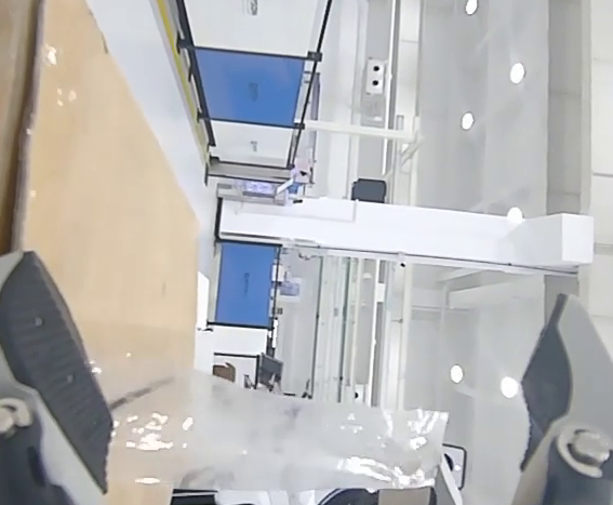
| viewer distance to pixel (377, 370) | 708 centimeters |
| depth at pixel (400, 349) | 695 centimeters |
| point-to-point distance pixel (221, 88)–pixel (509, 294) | 406 centimeters |
